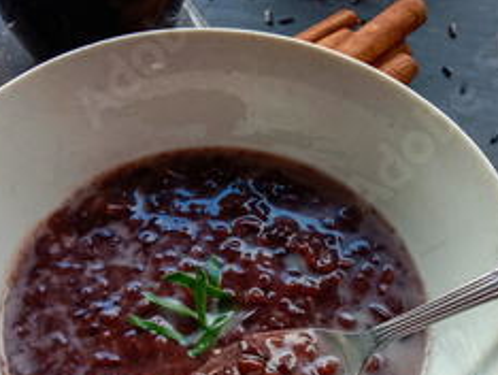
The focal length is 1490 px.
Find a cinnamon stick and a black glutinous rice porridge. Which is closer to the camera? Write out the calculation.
Cinnamon stick: at (386, 30), depth: about 57.6 cm
Black glutinous rice porridge: at (147, 371), depth: about 46.0 cm
Depths: 46.0 < 57.6
Closer to the camera: black glutinous rice porridge
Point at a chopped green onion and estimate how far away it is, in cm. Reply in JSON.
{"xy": [196, 314], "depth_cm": 46.5}
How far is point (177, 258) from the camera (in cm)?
48.6
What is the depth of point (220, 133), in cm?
51.3
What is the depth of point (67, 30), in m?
0.557
